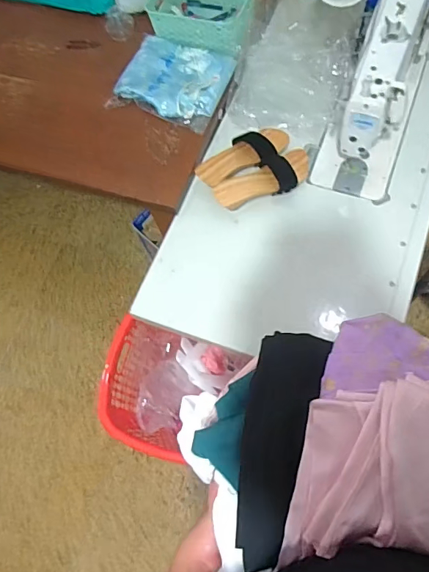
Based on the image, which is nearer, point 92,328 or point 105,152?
point 105,152

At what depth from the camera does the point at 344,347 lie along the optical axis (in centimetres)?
47.7

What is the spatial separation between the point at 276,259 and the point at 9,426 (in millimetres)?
1287

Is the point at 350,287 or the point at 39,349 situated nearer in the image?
the point at 350,287

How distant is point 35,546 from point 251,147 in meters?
1.455

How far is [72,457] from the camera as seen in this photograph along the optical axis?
4.962 ft

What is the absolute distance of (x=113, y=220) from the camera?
1869mm

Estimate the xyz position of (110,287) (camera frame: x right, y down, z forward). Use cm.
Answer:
(-43.3, 0.6, 177.2)

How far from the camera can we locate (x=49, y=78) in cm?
117.2

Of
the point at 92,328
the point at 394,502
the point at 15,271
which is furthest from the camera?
the point at 15,271

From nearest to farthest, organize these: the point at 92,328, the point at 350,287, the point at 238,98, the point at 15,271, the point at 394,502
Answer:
1. the point at 394,502
2. the point at 350,287
3. the point at 238,98
4. the point at 92,328
5. the point at 15,271

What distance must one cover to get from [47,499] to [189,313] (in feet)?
3.392

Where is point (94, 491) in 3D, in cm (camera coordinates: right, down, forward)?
(-41.4, 71.6, 144.3)

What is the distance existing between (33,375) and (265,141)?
127.6 centimetres

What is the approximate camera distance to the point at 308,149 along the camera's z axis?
99.6cm

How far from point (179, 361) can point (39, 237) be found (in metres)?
1.050

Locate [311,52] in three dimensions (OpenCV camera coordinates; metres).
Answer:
(0.248, -0.593, 1.073)

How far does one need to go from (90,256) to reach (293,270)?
1.183 metres

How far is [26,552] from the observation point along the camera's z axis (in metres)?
1.406

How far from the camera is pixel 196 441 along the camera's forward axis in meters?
0.504

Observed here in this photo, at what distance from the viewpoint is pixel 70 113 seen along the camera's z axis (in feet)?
3.649

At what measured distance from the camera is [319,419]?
432 millimetres

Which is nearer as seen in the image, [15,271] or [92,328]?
[92,328]
